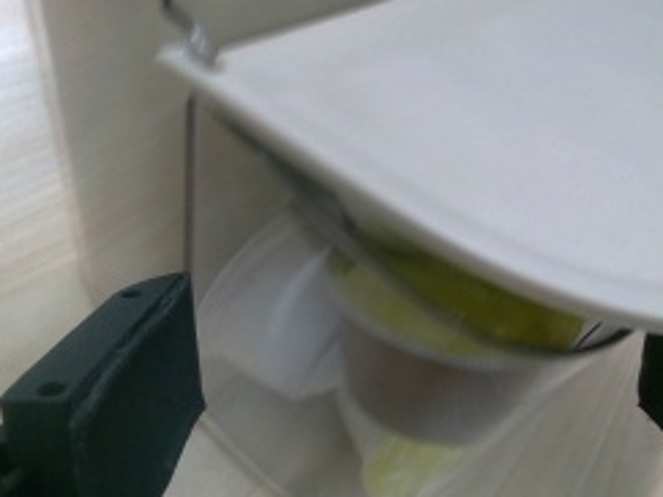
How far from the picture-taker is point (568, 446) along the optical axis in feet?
0.668

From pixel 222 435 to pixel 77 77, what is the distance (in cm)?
10.6

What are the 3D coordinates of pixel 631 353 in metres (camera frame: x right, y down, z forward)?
(0.125, 0.044, 0.239)

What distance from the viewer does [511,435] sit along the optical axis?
0.662 ft

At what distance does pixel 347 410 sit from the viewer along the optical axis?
16.4cm

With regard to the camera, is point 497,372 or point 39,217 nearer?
point 497,372

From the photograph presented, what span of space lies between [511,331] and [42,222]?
179mm

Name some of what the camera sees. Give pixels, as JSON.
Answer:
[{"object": "clear cup", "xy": [386, 402]}]

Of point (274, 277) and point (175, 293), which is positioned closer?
point (175, 293)

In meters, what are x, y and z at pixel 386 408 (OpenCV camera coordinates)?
(0.011, 0.032, 0.118)

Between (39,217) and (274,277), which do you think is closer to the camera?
(274,277)

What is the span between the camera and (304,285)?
0.449 feet

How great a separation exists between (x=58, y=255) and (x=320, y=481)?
11.8 centimetres

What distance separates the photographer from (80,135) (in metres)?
0.143

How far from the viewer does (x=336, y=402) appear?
0.589 ft

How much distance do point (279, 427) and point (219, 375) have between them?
2.5 cm

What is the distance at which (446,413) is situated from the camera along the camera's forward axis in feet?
0.363

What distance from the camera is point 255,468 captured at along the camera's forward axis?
175 mm
